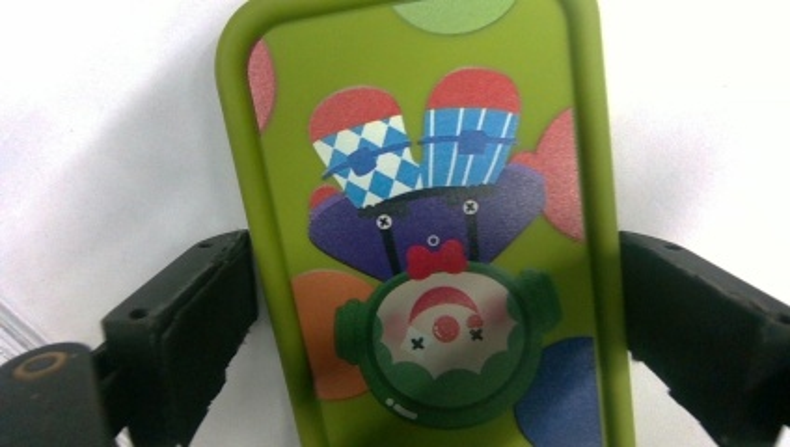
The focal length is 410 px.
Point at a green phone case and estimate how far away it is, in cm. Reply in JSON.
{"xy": [416, 110], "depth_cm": 7.4}
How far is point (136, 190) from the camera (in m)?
0.10
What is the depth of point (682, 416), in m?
0.11
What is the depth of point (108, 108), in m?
0.10
